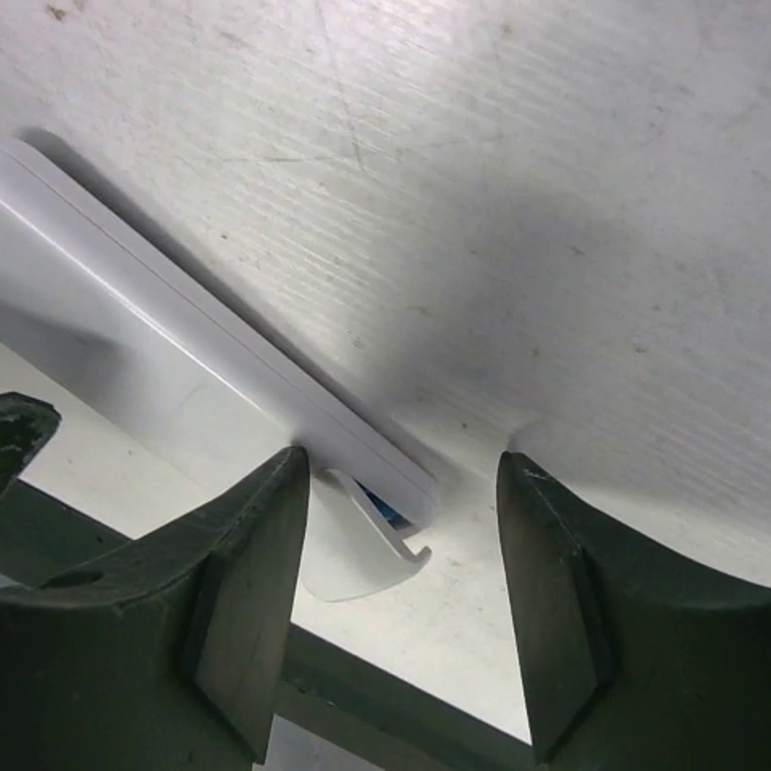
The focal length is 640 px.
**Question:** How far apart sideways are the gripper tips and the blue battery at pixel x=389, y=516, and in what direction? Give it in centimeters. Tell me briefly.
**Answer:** 0.3 centimetres left, roughly.

